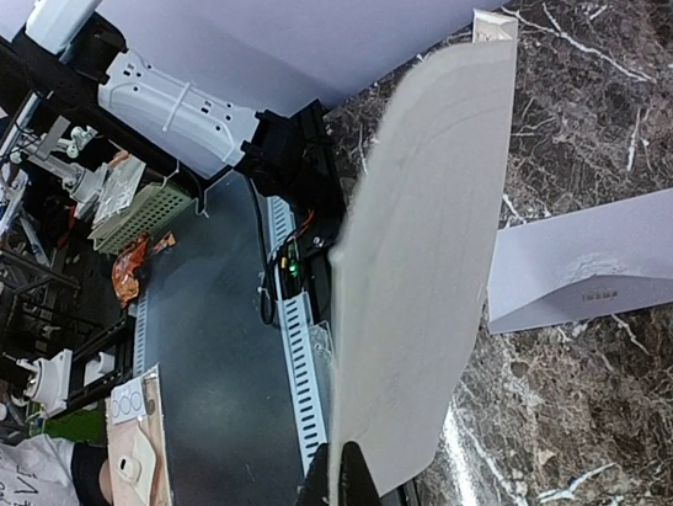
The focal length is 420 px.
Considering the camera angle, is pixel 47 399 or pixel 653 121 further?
pixel 47 399

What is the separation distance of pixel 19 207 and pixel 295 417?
11.205 feet

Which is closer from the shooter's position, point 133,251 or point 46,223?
point 133,251

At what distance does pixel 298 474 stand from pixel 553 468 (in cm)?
27.3

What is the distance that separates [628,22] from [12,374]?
4.321ft

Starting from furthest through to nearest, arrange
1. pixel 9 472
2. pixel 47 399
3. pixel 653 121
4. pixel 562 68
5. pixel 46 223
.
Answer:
pixel 46 223 → pixel 47 399 → pixel 9 472 → pixel 562 68 → pixel 653 121

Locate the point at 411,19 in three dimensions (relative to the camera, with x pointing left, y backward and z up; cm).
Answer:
(-12.1, -60.2, 37.6)

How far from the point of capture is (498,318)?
0.38 m

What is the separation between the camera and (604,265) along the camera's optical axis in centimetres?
33.7

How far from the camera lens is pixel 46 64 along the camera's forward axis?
0.34 metres

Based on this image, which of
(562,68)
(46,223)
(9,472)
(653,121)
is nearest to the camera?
(653,121)

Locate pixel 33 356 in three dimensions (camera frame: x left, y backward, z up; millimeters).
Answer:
(2003, -2242, -695)

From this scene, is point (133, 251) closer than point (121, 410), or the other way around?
point (121, 410)

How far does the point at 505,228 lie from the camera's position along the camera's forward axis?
1.371 ft

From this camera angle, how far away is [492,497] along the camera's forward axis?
0.31 metres

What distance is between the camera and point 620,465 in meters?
0.26

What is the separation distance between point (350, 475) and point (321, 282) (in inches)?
17.91

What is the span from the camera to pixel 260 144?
48.0cm

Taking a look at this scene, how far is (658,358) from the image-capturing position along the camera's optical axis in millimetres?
277

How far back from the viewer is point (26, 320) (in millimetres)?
2186

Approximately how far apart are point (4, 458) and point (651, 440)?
1.07 meters

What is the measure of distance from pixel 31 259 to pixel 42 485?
2864 mm

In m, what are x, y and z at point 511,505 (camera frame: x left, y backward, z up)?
(-0.151, -0.300, -0.220)
